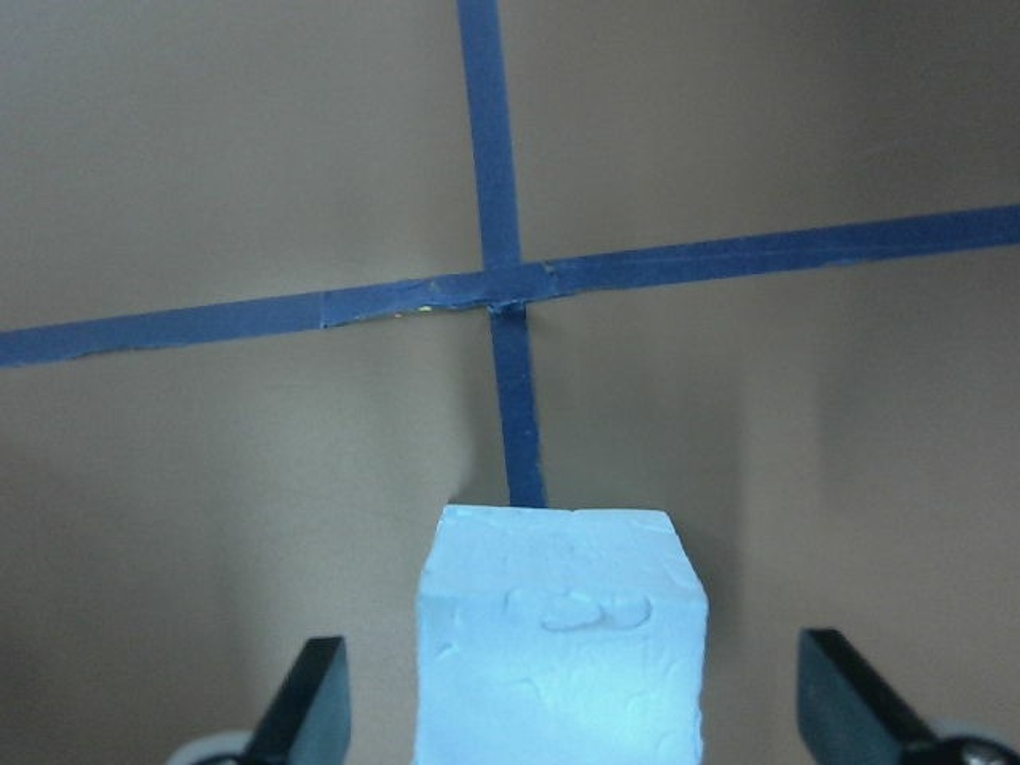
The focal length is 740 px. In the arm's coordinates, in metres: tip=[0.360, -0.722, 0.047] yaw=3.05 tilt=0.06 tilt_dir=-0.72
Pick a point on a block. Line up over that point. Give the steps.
Block: at (561, 617)
Going straight down, the gripper lands at: (567, 649)
Error right in the image ≈ -0.001 m
Error up in the image ≈ 0.014 m
Image right, in the arm's axes = (cos(yaw), sin(yaw)) = (cos(3.05), sin(3.05)) = (-0.996, 0.091)
Image up, in the arm's axes = (-sin(yaw), cos(yaw)) = (-0.091, -0.996)
Move = error right × image right + error up × image up = -0.001 × (-0.996, 0.091) + 0.014 × (-0.091, -0.996) = (0.000, -0.014) m
Goal = tip + move = (0.360, -0.722) + (0.000, -0.014) = (0.360, -0.736) m
Distance to move = √(0.000² + (-0.014)²) = 0.014 m
Lined up to begin with (within 0.02 m)? 0.014 < 0.02, so yes
